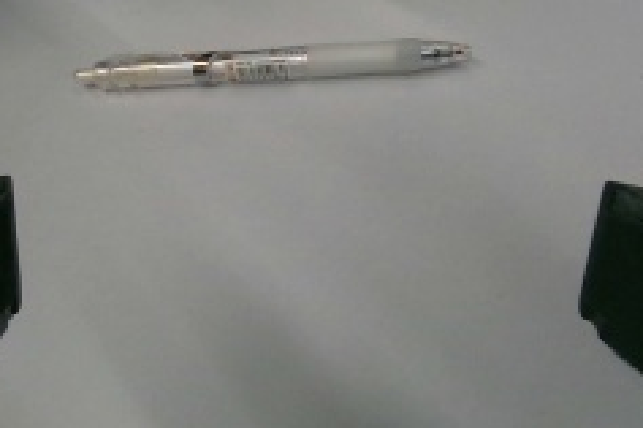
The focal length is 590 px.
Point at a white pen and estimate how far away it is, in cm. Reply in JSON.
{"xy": [405, 55], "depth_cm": 19.8}
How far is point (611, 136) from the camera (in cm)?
16.6
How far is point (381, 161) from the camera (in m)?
0.18
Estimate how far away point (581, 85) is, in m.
0.18
